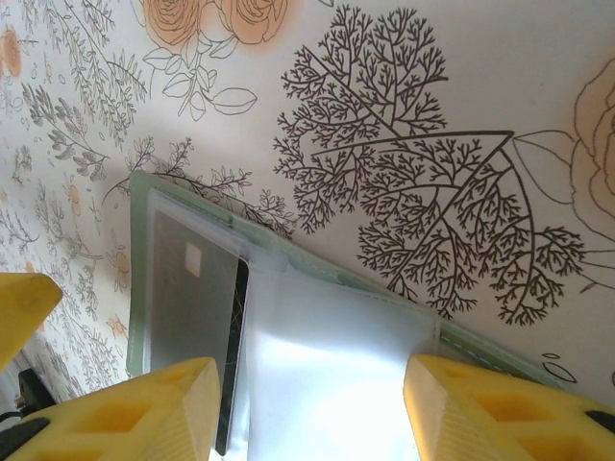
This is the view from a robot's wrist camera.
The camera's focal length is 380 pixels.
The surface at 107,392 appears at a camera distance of 7.2 cm.
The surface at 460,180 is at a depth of 8.1 cm.
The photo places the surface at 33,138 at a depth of 23.8 cm.
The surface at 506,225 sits 7.7 cm from the camera.
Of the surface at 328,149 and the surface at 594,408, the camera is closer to the surface at 594,408.
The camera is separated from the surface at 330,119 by 9.9 cm.
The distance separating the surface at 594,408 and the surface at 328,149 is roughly 7.8 cm.
